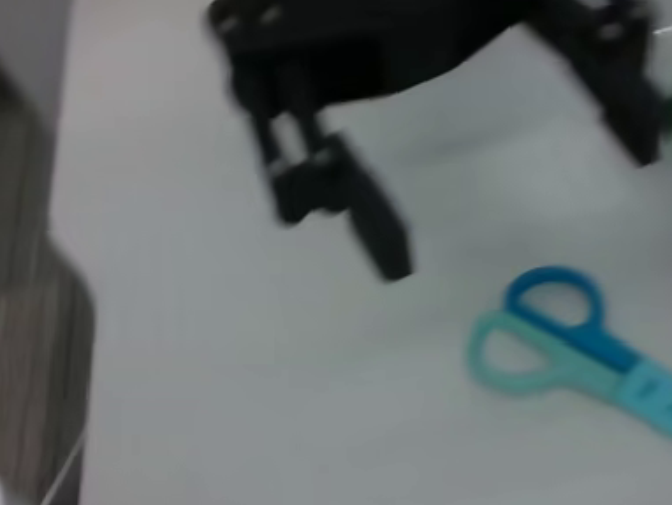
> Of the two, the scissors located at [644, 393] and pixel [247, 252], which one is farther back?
pixel [247, 252]
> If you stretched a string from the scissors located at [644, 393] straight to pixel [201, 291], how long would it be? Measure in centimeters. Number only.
17.4
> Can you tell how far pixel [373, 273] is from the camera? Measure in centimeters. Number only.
39.0
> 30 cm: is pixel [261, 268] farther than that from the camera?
Yes.
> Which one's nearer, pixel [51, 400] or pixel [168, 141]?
pixel [168, 141]
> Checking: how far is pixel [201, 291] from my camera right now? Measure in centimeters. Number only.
41.0
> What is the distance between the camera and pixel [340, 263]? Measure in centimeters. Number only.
39.8
